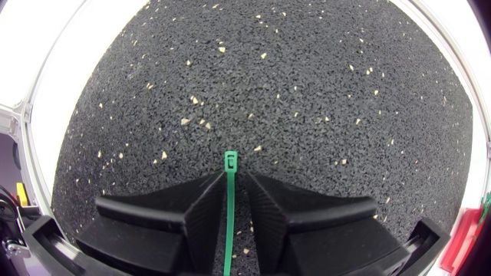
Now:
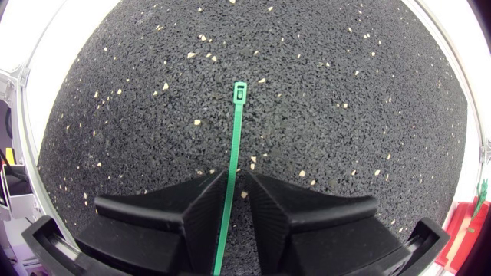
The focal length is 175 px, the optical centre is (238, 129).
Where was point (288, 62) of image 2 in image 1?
[284, 124]
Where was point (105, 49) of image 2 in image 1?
[101, 105]
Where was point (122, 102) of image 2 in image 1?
[125, 166]
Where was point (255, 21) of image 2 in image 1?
[247, 75]
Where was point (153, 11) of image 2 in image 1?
[141, 64]
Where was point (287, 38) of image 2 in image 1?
[283, 94]
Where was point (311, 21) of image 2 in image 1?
[308, 65]
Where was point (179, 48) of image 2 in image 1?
[172, 113]
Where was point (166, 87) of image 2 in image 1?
[164, 155]
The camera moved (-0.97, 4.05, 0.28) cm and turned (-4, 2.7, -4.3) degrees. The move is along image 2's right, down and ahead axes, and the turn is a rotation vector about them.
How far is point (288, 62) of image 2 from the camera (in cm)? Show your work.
Same point in image 1: (284, 124)
Lens distortion: too large to triangulate
Depth by eye ~ 12.1 cm
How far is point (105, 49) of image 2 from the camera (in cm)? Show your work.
Same point in image 1: (101, 105)
Lens distortion: too large to triangulate
Depth by eye ~ 13.5 cm
